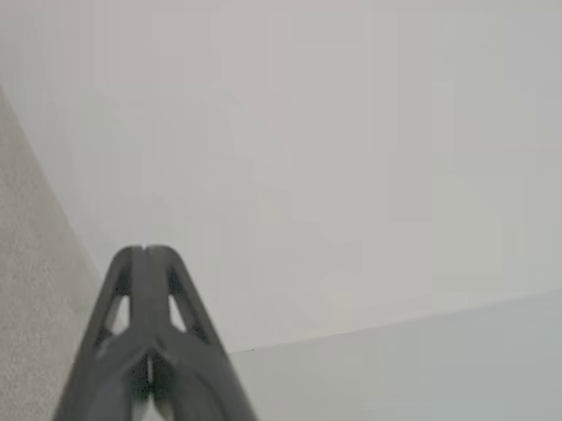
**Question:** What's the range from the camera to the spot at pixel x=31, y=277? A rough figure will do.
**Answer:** 31 centimeters

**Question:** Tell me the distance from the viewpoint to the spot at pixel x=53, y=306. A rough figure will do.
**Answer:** 33 centimeters

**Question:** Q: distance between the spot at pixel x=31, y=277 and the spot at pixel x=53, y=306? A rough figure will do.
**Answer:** 3 centimeters

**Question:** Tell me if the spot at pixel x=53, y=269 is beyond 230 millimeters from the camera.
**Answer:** yes

